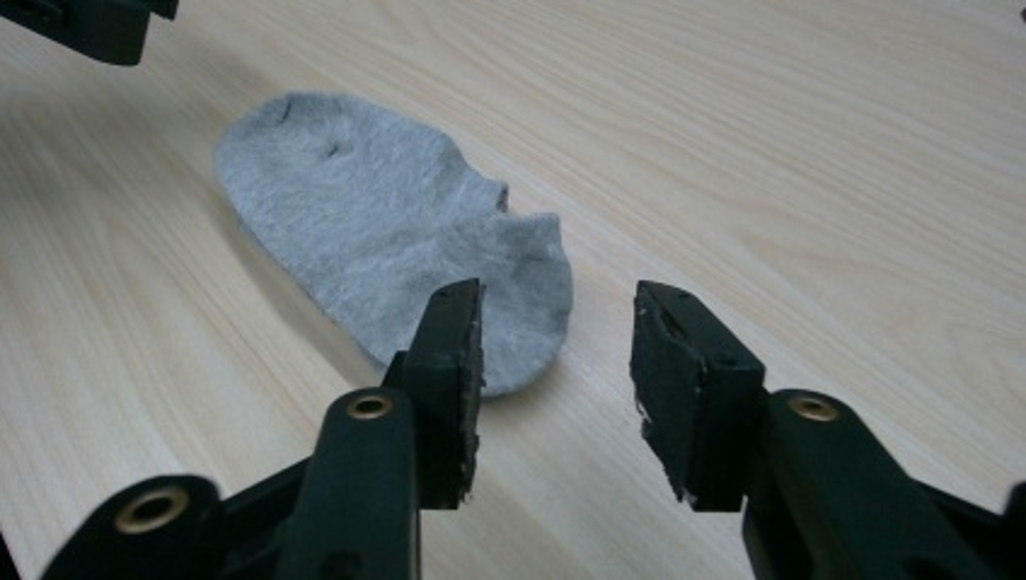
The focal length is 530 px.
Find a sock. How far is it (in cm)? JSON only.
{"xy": [364, 204], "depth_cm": 19.9}
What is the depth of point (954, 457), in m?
0.159
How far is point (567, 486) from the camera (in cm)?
15.4
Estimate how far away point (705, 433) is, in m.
0.069
